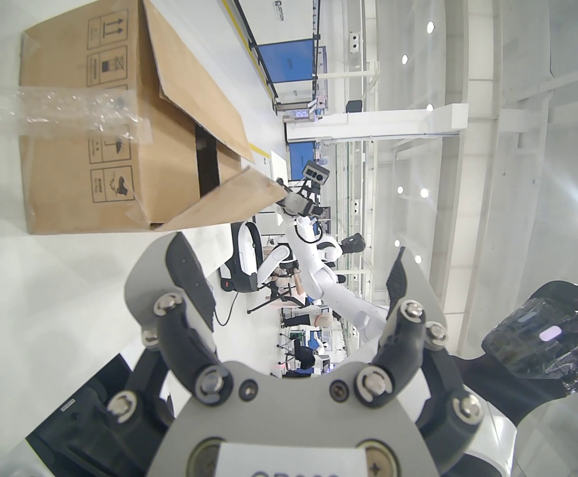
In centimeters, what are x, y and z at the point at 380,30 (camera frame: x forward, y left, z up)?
(542.8, -230.1, 558.8)

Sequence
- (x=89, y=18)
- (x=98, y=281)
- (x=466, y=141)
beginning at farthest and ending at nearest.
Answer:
(x=466, y=141), (x=98, y=281), (x=89, y=18)

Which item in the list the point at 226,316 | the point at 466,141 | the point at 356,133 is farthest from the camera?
the point at 356,133

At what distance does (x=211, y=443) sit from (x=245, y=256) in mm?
2139

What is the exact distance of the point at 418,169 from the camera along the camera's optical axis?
6118 millimetres

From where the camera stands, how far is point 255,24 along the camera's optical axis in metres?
2.881

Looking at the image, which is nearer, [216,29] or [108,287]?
[108,287]

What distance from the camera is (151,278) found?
0.080m

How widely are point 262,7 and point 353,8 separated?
13.291 feet

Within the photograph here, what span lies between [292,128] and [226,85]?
4355 millimetres

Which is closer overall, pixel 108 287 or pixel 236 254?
pixel 108 287

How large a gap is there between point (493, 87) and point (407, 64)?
2.376m

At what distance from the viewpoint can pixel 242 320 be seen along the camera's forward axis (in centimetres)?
287.3

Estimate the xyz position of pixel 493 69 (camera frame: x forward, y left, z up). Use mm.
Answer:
(4248, -4384, 3735)

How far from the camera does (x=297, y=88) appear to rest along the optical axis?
4.889 metres

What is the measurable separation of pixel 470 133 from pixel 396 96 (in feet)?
7.859

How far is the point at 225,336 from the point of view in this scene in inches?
92.85

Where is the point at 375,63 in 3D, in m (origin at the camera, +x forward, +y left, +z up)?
(5.670, -2.183, 4.780)

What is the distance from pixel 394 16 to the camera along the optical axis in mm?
5233

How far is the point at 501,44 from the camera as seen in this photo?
3.915m

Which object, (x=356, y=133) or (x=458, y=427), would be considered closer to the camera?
(x=458, y=427)

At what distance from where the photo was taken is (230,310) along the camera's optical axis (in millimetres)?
2505

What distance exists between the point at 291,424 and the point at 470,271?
7020mm
